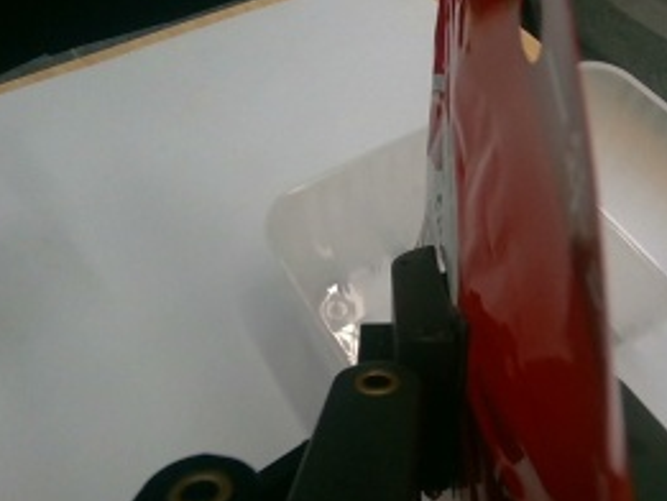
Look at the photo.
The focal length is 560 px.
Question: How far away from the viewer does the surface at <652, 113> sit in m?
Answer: From where the picture was taken, the surface at <652, 113> is about 0.300 m away.

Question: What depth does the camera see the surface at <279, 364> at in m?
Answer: From the lens, the surface at <279, 364> is about 0.322 m away.

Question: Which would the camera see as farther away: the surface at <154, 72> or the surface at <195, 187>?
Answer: Of the surface at <154, 72> and the surface at <195, 187>, the one sitting further away is the surface at <154, 72>.

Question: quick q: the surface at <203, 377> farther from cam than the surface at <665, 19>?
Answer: Nope

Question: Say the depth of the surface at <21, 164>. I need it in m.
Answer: The picture puts the surface at <21, 164> at a depth of 0.414 m.

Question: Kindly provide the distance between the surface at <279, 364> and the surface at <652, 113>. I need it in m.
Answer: The estimated distance from the surface at <652, 113> to the surface at <279, 364> is 0.258 m.

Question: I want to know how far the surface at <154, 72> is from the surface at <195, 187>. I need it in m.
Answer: Between the surface at <154, 72> and the surface at <195, 187>, the distance is 0.127 m.

